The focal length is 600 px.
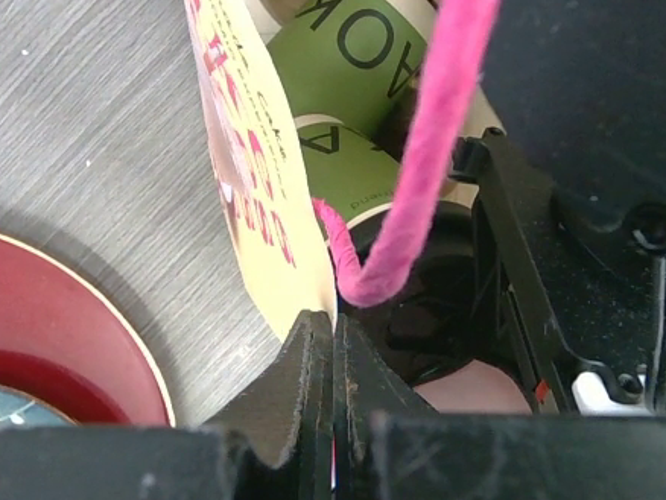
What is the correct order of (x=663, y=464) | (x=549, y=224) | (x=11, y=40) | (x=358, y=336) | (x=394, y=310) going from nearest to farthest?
(x=663, y=464) < (x=358, y=336) < (x=549, y=224) < (x=394, y=310) < (x=11, y=40)

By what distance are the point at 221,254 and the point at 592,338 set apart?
11.62 inches

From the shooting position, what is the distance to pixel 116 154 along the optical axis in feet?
1.22

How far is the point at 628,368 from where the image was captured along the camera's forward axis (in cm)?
11.7

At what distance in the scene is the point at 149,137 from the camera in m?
0.37

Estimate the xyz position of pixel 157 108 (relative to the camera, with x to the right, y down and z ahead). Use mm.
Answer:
(-108, -87, 369)

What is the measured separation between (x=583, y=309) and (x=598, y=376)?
0.054 ft

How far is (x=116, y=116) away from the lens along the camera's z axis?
14.46 inches

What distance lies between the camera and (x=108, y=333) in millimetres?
375

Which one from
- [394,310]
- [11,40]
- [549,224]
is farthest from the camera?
[11,40]

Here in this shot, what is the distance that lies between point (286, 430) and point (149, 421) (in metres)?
0.34

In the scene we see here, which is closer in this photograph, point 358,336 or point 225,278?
point 358,336

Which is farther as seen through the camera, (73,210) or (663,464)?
(73,210)

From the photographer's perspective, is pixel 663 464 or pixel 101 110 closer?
pixel 663 464

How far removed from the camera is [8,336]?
1.234 feet

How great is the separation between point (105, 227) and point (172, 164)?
5.8cm

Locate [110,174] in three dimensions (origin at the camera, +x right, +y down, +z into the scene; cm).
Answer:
(-13.8, -4.7, 37.3)

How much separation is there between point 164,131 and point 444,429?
0.36 metres

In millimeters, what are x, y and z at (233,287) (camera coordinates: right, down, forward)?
(-65, 25, 393)

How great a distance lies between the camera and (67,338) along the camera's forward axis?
378mm

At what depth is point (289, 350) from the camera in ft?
0.38

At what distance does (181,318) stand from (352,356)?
301 millimetres

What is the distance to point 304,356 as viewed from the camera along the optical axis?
111 millimetres
